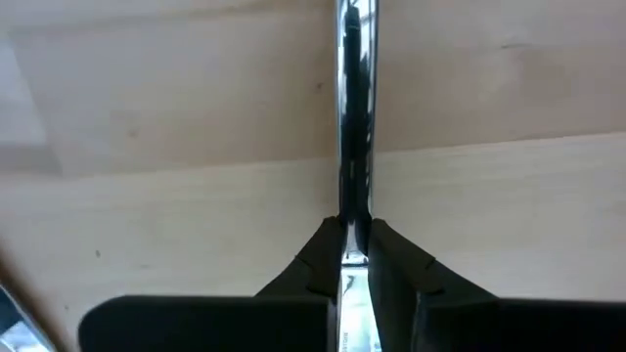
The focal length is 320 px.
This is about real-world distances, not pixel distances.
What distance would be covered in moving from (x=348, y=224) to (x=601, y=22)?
104 millimetres

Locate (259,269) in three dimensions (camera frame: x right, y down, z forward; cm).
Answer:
(-2.3, 3.7, 12.9)

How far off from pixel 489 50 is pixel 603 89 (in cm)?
4.4

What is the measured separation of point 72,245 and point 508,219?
17.2 centimetres

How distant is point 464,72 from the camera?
105mm

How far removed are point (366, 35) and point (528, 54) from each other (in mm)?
56

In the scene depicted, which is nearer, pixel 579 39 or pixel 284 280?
pixel 284 280

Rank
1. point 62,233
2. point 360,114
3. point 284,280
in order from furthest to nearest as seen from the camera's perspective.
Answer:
point 62,233
point 360,114
point 284,280

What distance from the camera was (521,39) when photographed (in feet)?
0.335

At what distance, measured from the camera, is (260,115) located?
108mm

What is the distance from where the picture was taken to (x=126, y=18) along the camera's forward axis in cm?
9.7

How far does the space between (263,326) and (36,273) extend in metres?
0.143

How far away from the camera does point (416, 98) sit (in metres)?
0.108

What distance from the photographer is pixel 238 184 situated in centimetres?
11.6

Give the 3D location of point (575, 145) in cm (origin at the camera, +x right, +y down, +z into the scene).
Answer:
(9.5, -1.3, 11.5)

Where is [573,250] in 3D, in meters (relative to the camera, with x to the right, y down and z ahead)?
(0.108, 0.030, 0.131)

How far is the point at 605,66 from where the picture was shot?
4.16 inches

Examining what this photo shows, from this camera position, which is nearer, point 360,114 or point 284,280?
point 284,280

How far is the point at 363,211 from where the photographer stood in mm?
107

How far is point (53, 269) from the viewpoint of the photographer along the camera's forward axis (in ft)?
0.415

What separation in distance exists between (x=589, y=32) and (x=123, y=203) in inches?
6.74

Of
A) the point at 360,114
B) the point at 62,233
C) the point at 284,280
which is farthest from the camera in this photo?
the point at 62,233

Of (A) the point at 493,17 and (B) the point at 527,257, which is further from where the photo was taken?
(B) the point at 527,257
